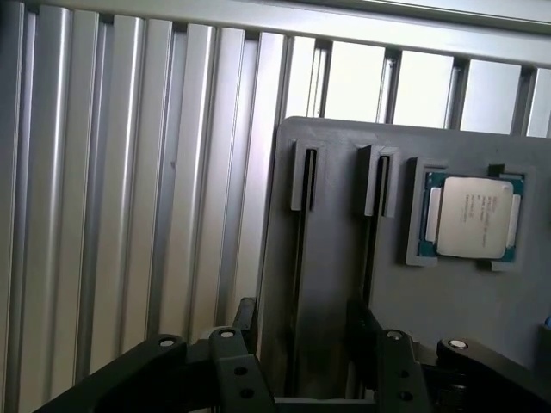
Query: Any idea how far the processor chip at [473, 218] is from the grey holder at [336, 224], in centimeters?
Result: 7.1 cm
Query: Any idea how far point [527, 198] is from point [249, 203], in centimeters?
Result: 15.1 cm
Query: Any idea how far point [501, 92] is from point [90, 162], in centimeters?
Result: 23.9 cm
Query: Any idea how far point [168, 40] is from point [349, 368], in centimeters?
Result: 21.2 cm
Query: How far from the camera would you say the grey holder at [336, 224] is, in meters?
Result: 0.190 m
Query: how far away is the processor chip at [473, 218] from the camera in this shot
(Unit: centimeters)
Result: 17.7 cm
